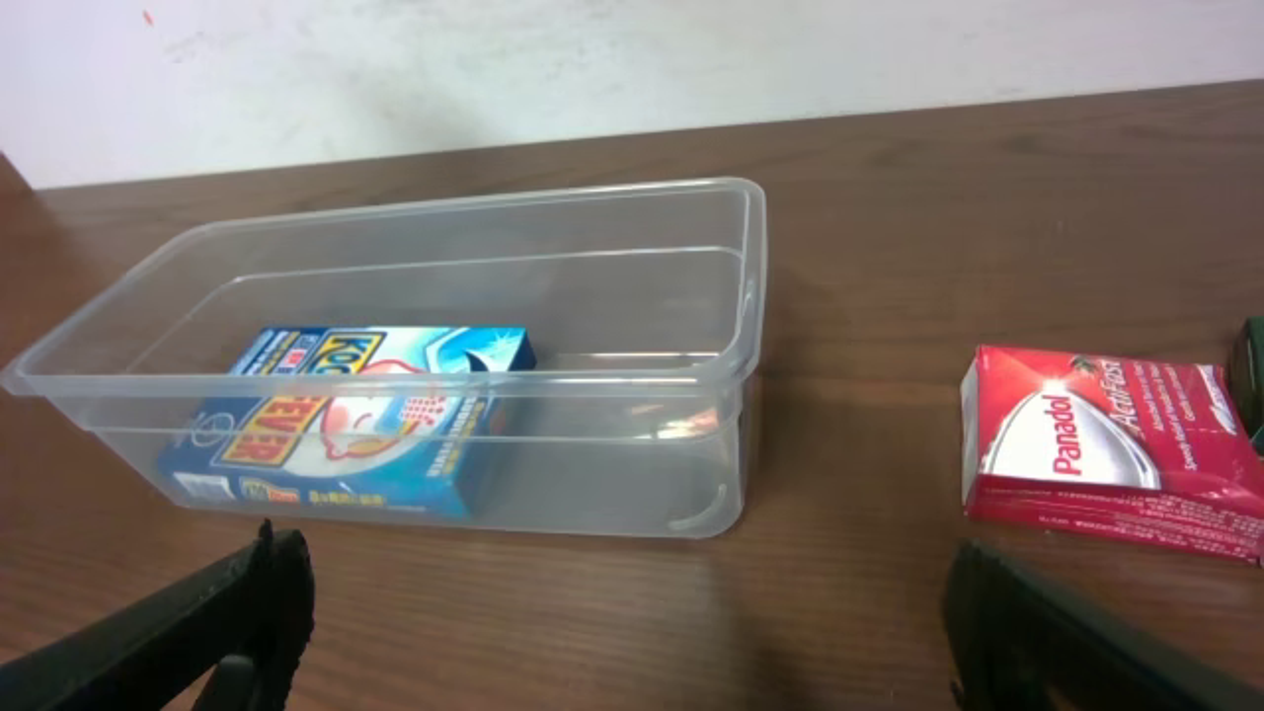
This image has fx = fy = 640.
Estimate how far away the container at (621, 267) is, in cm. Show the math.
True size ≈ 15.6 cm
Edge pixels: (385, 206), (385, 520)
Size in pixels = 520 - 206 = 314 px
Distance from the camera = focal length · true size / size in pixels = 640 · 15.6 / 314 = 31.8 cm
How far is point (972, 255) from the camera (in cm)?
36.4
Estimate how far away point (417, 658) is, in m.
0.242
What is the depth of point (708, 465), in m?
0.223
